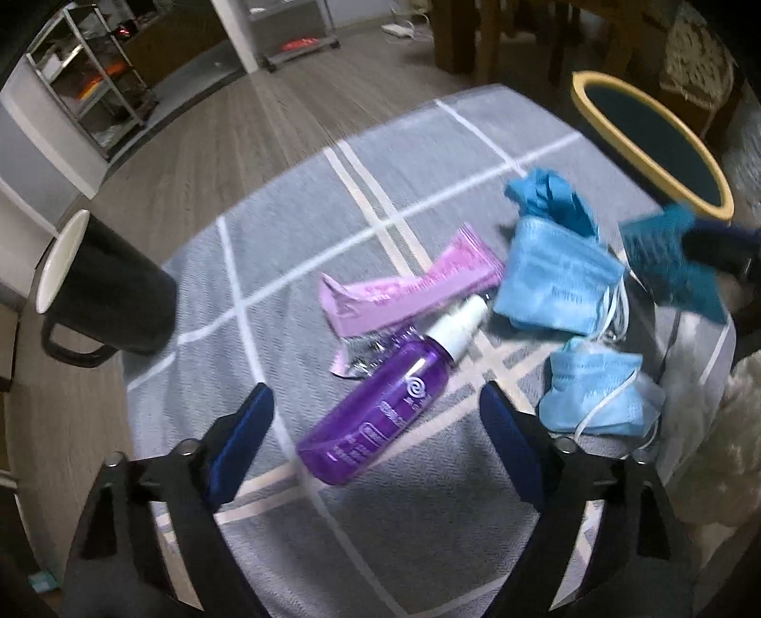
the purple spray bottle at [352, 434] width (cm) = 3.1
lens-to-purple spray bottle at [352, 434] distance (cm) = 12.9
